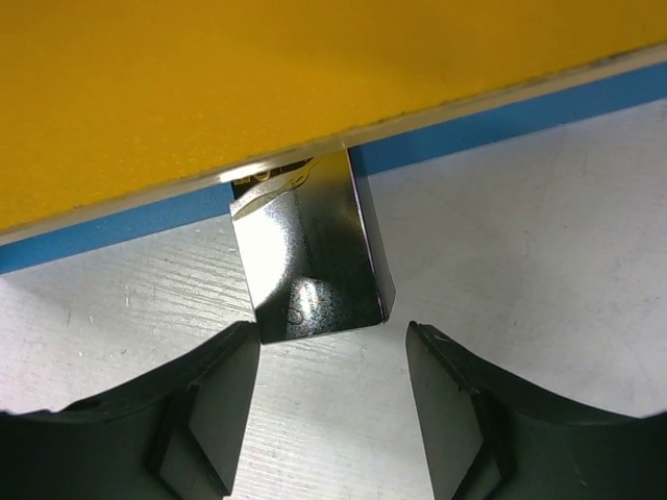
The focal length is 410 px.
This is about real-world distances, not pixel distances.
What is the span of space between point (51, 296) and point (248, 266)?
5.80 inches

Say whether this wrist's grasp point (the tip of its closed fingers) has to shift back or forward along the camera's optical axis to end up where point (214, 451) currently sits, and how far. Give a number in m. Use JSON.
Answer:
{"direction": "back", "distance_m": 0.060}

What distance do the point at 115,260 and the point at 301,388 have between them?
0.116 m

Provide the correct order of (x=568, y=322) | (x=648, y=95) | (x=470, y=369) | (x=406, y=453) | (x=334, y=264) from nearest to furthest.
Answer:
1. (x=470, y=369)
2. (x=334, y=264)
3. (x=648, y=95)
4. (x=568, y=322)
5. (x=406, y=453)

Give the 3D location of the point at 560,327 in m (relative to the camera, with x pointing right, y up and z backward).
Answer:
(0.106, -0.036, -0.188)

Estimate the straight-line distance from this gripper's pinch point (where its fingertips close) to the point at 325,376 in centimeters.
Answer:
7.5

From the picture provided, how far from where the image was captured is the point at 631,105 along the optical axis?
165 mm

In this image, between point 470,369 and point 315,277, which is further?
point 315,277

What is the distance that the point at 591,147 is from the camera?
0.171 meters

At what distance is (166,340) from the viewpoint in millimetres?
215

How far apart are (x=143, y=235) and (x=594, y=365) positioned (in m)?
0.226

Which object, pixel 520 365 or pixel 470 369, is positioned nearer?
pixel 470 369

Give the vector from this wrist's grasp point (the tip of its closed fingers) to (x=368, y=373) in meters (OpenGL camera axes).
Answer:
(0.021, -0.044, -0.056)

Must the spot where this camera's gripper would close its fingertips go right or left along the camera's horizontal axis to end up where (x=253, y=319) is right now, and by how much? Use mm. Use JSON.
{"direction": "left", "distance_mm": 22}

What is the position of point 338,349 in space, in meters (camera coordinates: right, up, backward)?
(0.003, -0.050, -0.204)

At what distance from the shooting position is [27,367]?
0.230 m

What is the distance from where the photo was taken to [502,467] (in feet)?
0.197

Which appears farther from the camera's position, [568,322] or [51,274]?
[51,274]

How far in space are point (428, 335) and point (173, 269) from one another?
0.482ft

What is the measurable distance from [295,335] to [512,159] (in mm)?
118

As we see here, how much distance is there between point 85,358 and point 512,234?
0.230 meters

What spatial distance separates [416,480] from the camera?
0.213m

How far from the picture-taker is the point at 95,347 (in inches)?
8.74

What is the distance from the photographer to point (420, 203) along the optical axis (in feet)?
0.607

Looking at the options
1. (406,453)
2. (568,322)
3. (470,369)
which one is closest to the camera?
(470,369)

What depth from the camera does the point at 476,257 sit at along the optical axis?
0.186 m

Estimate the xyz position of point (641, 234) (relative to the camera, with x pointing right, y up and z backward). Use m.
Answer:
(0.134, 0.006, -0.175)
